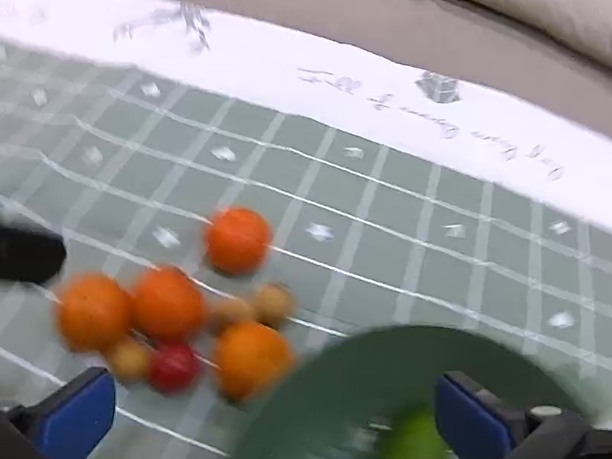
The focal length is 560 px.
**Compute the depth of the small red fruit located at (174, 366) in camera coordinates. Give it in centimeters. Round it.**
about 29 centimeters

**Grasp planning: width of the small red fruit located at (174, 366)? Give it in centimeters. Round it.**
about 3 centimeters

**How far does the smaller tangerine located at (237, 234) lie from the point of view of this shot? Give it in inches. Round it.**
about 13 inches

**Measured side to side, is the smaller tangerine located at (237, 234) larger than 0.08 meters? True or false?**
false

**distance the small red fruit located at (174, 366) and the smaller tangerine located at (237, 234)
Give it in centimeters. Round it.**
about 9 centimeters

